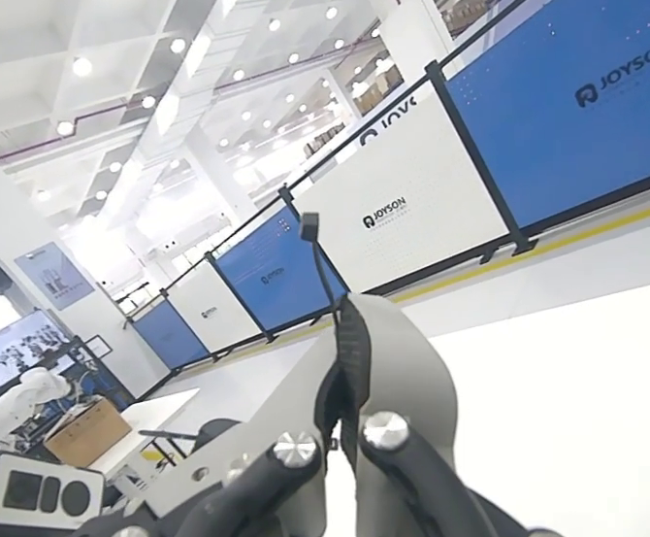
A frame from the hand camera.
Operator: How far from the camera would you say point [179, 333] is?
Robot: Roughly 518.8 cm.
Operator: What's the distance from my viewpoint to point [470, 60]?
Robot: Roughly 233.6 cm.
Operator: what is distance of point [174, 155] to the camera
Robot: Roughly 618.8 cm.
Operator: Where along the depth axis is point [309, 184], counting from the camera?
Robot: Roughly 322.6 cm.
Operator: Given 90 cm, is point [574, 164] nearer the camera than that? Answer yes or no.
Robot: No.
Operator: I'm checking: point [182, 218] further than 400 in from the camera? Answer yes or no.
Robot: No.
